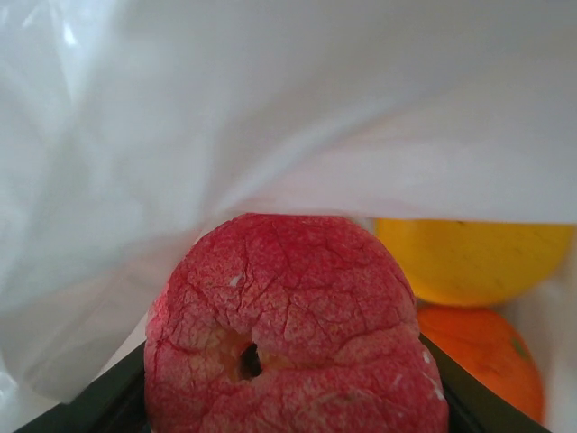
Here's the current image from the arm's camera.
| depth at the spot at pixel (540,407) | 5 inches |
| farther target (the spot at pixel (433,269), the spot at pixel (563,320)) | the spot at pixel (563,320) |
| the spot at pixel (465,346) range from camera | 5 inches |
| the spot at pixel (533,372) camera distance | 5 inches |
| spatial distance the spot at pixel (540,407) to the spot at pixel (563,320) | 2 inches |
